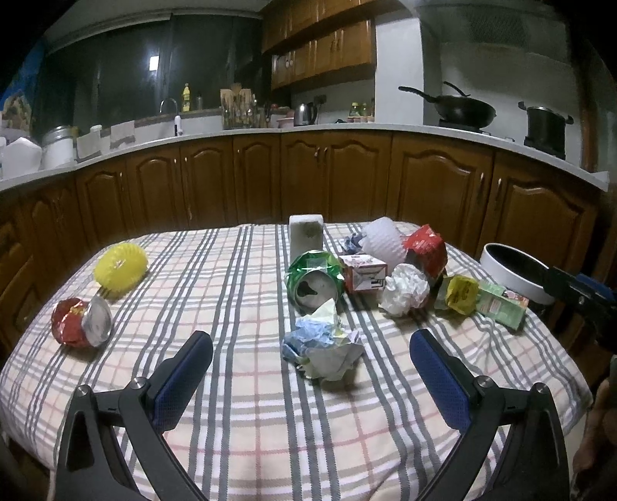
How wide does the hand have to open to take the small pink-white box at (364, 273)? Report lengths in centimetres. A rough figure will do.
Probably around 6cm.
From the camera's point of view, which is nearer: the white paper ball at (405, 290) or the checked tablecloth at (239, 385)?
That would be the checked tablecloth.
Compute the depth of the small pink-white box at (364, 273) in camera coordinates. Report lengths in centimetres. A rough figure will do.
Roughly 31cm.
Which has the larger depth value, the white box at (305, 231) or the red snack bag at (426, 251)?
Looks like the white box.
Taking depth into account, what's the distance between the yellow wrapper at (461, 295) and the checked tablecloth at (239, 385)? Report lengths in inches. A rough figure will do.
Somewhere around 12in.
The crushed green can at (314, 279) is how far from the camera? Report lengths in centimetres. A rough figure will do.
Depth: 31cm.
